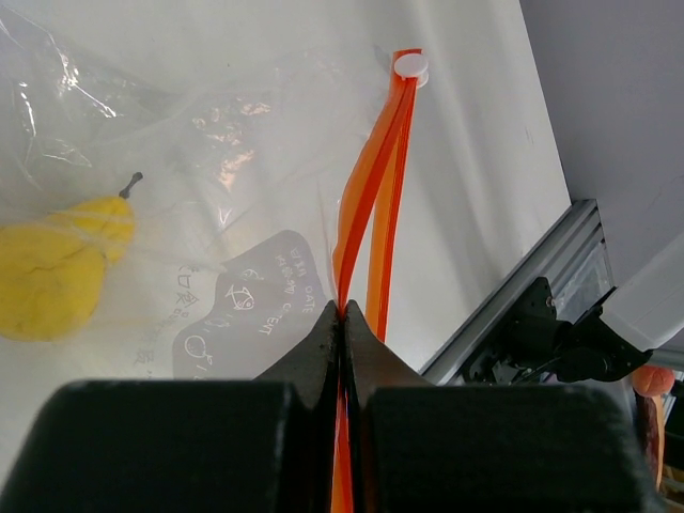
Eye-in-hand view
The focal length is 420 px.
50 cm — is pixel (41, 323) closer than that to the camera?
Yes
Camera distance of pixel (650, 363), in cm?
73.7 cm
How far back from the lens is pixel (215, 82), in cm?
29.3 cm
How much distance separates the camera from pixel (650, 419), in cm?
79.3 cm
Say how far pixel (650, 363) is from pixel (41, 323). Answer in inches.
34.9 in
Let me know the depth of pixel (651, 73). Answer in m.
0.534 m
